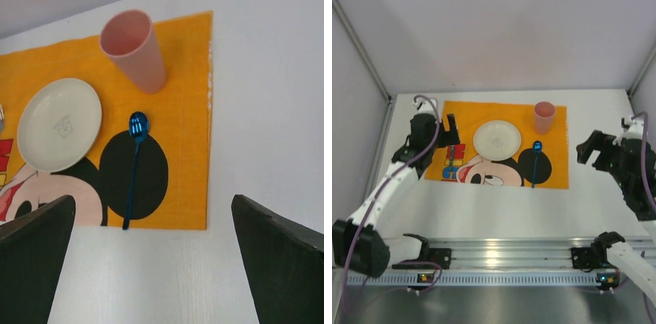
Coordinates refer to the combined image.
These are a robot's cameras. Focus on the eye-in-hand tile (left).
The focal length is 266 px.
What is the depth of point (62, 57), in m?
0.605
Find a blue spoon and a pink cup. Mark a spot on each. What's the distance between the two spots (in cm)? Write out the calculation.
Blue spoon: at (138, 127), depth ≈ 46.1 cm
Pink cup: at (135, 51), depth ≈ 38.3 cm
Offset in the image plane ≈ 10.1 cm
Depth offset = 46.1 - 38.3 = 7.8 cm
Distance = √(offset in the image plane² + depth offset²) = √(10.1² + 7.8²) = 12.8 cm
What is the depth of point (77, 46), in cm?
59.8
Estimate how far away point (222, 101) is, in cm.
45.2
